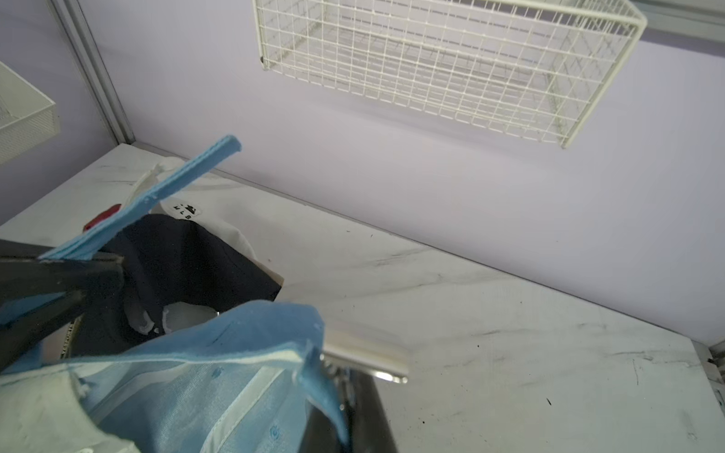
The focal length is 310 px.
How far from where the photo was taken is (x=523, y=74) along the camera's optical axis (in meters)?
0.36

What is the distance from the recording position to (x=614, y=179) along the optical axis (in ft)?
1.36

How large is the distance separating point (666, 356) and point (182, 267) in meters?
0.70

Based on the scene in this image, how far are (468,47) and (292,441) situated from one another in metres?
0.38

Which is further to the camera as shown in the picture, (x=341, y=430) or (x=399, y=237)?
(x=399, y=237)

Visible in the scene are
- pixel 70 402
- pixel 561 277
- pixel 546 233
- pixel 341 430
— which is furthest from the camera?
pixel 561 277

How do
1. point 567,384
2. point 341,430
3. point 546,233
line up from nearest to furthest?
point 341,430, point 567,384, point 546,233

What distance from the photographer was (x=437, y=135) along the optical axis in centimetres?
44.8

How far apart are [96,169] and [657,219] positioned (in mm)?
941

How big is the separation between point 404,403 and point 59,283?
1.264 feet

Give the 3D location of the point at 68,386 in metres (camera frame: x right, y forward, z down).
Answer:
(-0.122, 0.123, 0.062)

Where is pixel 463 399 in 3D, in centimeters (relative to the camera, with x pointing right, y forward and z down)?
(12.9, 42.0, 20.7)

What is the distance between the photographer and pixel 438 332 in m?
0.47

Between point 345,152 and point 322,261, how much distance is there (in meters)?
0.18

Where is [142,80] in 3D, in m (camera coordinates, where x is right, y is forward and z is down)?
(-0.423, 0.550, -0.262)

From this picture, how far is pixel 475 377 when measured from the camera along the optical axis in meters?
0.44

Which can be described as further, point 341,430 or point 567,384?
point 567,384

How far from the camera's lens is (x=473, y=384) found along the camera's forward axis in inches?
17.11

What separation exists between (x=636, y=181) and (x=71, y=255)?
553 millimetres

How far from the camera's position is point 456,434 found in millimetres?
393

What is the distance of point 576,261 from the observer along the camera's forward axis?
20.38 inches

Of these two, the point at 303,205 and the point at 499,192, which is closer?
the point at 499,192

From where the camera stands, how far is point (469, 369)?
446 mm
